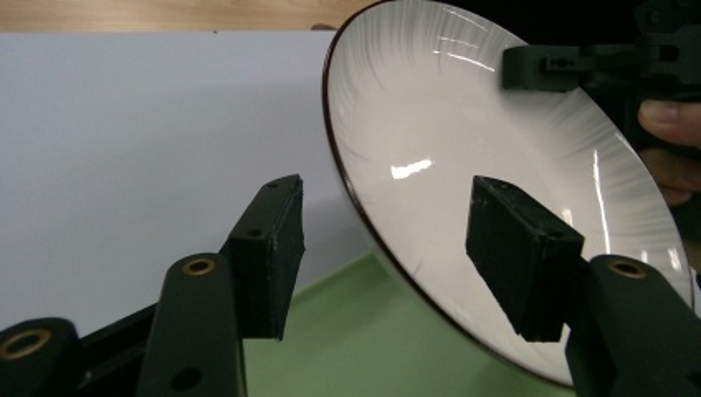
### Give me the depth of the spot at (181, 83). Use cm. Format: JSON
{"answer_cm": 25.9}

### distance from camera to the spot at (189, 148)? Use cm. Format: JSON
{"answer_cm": 23.0}

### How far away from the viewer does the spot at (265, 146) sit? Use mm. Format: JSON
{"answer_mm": 256}

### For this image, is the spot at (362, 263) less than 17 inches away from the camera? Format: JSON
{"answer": true}

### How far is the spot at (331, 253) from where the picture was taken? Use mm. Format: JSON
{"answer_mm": 227}

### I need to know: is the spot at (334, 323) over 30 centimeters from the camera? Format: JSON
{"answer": false}

